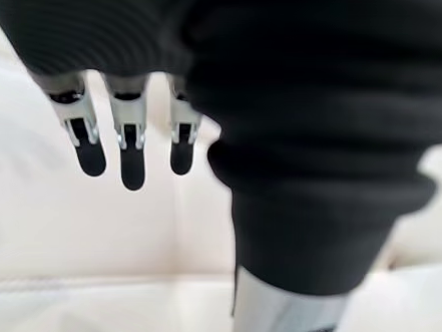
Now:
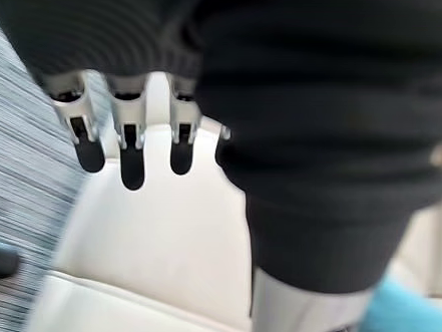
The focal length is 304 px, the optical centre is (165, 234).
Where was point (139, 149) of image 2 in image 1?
on the gripper
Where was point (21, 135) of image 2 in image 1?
out of view
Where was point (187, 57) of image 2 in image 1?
on the gripper
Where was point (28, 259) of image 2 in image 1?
out of view
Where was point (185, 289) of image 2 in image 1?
out of view
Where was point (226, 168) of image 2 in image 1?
on the gripper
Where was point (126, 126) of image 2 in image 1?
on the gripper
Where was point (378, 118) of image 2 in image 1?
on the gripper
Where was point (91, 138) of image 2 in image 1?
on the gripper
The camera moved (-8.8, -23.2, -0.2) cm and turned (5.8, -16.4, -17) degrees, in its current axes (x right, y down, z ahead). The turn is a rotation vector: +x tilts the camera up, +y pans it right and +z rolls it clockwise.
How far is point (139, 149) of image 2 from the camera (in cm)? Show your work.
Same point in image 1: it moves with the camera, so can't triangulate
Depth ≈ 17.3 cm
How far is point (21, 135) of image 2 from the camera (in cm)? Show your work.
Same point in image 1: out of view, so can't triangulate
Depth ≈ 60.2 cm
